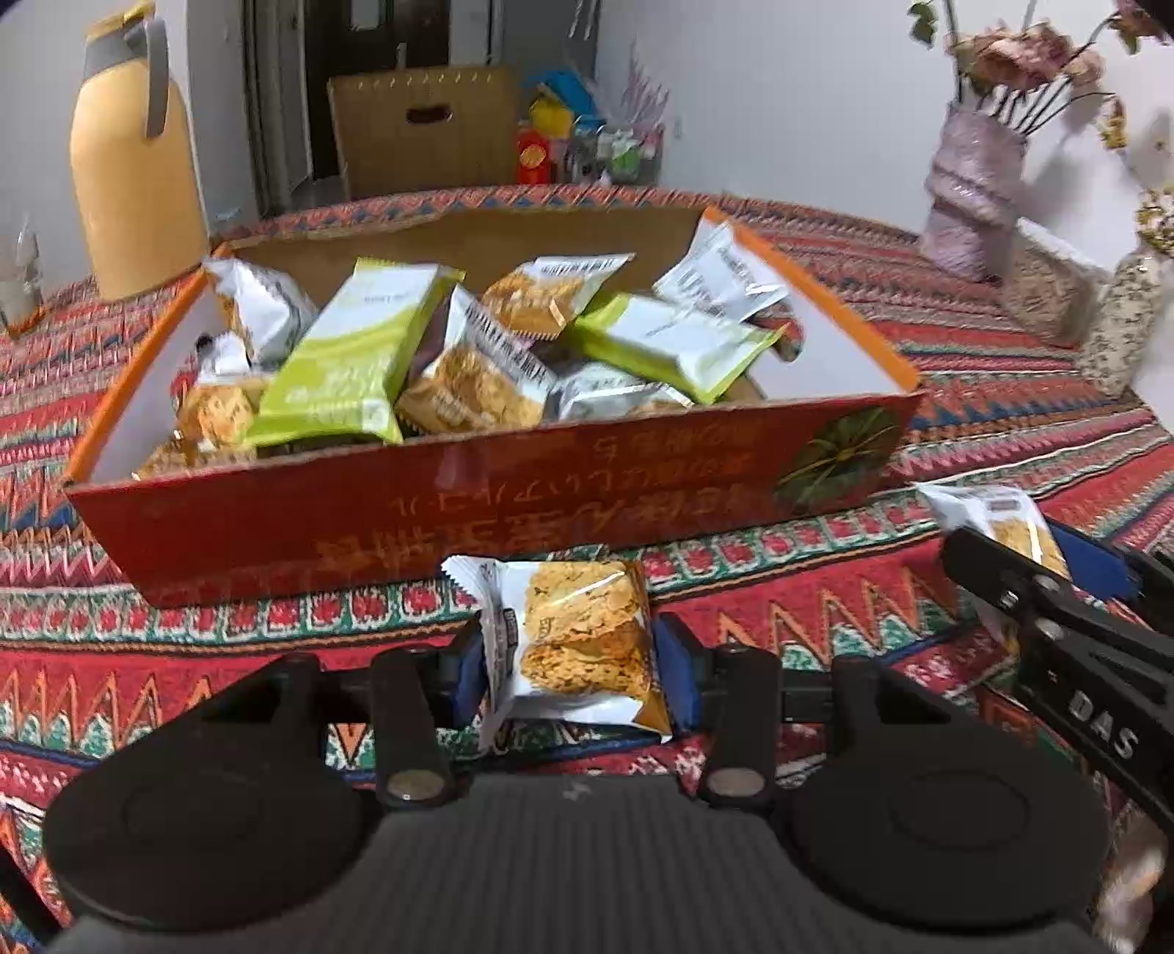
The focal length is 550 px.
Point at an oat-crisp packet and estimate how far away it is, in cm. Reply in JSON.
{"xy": [569, 641], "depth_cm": 14.6}
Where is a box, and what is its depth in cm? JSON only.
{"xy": [348, 514], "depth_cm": 15.8}
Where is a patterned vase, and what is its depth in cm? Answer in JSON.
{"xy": [976, 177], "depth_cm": 47.2}
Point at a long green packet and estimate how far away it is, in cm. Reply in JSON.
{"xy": [698, 352], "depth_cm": 21.5}
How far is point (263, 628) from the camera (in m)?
0.174
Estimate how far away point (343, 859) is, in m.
0.043
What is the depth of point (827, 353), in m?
0.245
